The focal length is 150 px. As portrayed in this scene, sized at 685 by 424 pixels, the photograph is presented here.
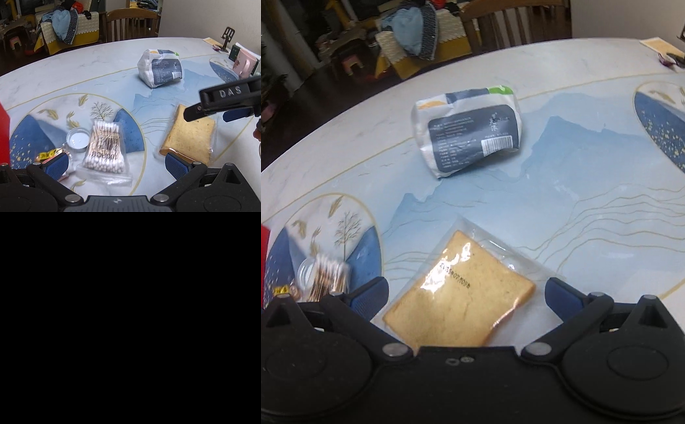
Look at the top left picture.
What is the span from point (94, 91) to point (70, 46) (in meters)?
1.642

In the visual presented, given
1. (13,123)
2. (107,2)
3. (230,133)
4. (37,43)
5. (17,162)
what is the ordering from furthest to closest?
(107,2) → (37,43) → (230,133) → (13,123) → (17,162)

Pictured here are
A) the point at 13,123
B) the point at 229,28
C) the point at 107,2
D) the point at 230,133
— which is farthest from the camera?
the point at 107,2

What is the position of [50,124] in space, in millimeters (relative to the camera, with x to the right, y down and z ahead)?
(-146, 32, 245)

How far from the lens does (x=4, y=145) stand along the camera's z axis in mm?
182

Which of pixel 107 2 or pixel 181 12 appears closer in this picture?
pixel 181 12

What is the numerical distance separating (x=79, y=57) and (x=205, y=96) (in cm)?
38.0

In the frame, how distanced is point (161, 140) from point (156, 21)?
111.9cm

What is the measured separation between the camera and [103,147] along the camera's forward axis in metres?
0.199

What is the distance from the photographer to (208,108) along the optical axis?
14.3 centimetres

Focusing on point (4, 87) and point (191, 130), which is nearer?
point (191, 130)

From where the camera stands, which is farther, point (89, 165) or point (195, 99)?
point (195, 99)

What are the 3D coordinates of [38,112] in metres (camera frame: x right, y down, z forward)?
(-0.185, 0.009, 0.262)

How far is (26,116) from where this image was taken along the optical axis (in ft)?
0.823

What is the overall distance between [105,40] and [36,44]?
3.049 feet

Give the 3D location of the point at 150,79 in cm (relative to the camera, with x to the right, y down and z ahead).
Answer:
(4.3, -5.7, 32.5)

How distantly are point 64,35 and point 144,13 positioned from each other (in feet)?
3.055

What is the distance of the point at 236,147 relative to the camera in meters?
0.245

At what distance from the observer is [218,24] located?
2.236 feet

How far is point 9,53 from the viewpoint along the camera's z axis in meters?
2.038

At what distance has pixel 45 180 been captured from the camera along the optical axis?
0.216 ft

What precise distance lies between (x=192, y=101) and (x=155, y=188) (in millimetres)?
213

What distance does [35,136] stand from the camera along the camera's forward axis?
223 millimetres
